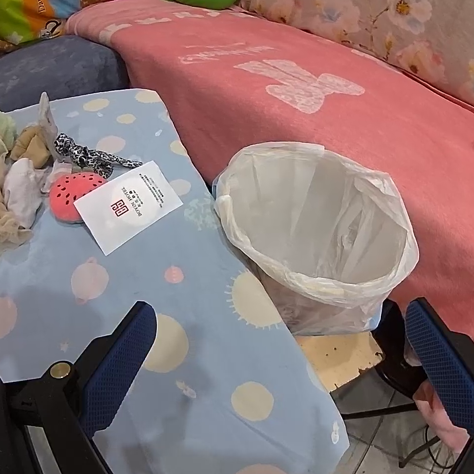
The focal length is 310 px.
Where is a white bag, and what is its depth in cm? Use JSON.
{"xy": [315, 233], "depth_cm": 52.0}
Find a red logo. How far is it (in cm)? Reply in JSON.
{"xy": [119, 207], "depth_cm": 29.0}
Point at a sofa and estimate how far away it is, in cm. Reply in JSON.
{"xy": [330, 84], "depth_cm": 62.5}
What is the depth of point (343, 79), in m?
0.68
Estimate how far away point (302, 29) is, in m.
1.04
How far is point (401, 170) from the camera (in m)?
0.45
